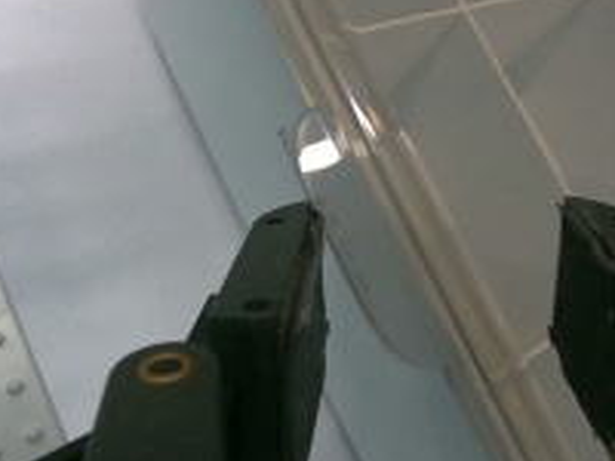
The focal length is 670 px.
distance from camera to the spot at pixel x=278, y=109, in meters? 0.126 m
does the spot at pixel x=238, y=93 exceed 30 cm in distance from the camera no
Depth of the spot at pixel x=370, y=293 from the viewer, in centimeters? 11.3 cm
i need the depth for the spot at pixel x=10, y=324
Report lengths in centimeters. 8.4 cm
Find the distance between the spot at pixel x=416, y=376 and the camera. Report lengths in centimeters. 12.3 cm
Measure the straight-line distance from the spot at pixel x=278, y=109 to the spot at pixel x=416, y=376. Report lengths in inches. 2.2 in
